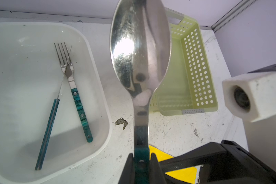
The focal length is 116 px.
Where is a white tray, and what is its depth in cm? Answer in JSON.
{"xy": [16, 82], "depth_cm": 22.5}
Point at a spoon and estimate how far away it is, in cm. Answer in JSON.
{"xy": [139, 52], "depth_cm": 8.5}
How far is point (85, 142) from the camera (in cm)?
25.0
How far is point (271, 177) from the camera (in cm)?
9.2
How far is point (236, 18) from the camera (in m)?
0.550
